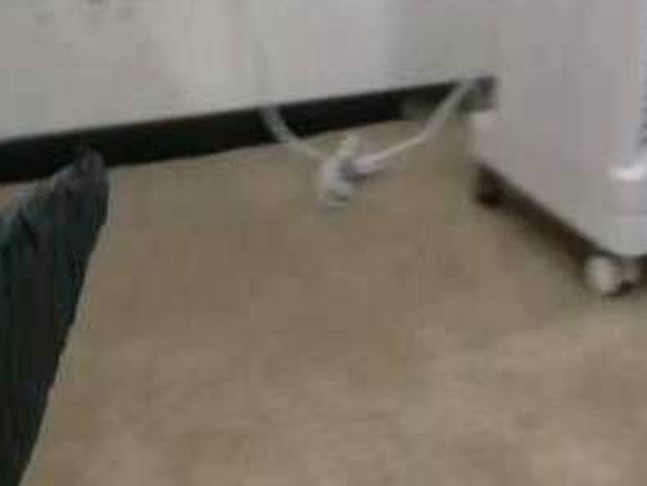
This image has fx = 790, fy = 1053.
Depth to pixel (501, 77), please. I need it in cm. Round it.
about 109 cm
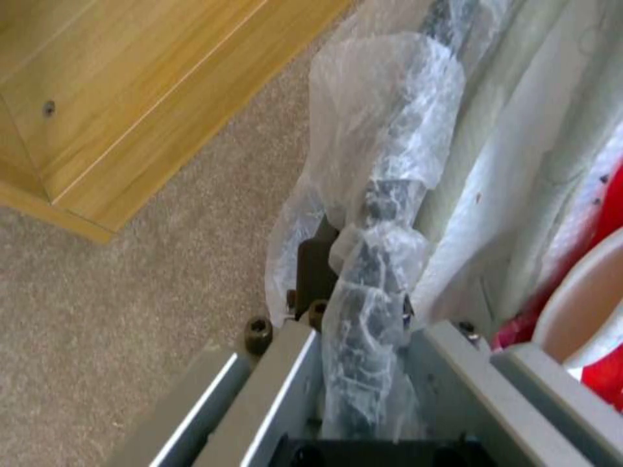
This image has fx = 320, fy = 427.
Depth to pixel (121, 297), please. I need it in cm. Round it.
about 36 cm
